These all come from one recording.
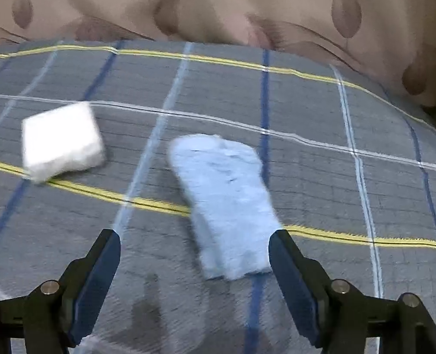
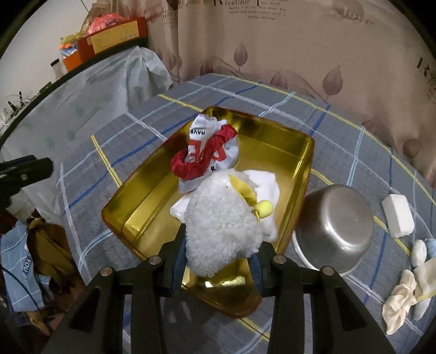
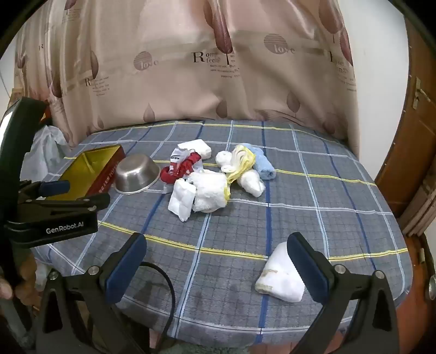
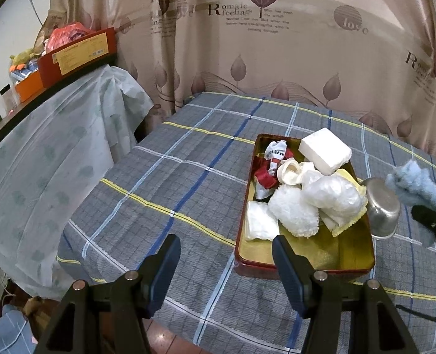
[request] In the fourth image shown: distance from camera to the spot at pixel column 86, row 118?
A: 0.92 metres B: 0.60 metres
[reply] B
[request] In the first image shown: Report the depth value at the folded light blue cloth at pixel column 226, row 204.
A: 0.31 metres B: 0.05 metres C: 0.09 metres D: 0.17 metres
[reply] D
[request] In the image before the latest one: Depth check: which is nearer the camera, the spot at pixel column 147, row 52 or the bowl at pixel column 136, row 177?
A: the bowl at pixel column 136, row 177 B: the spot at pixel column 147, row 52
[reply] A
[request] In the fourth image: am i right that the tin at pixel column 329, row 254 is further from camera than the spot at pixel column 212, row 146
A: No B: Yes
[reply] A
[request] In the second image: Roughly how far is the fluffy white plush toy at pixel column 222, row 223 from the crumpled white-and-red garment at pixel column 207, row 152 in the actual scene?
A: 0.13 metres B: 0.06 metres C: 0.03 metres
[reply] A
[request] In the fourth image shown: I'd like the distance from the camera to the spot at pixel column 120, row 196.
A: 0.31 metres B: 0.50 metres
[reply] A
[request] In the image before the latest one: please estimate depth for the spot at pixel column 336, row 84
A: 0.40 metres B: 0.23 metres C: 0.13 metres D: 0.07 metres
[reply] A
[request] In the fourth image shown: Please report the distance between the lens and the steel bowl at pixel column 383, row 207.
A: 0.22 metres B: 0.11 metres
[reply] A
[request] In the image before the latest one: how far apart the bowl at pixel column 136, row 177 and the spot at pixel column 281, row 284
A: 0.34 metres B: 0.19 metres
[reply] A
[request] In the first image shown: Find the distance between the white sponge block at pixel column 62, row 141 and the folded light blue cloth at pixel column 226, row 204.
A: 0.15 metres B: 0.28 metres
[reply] A
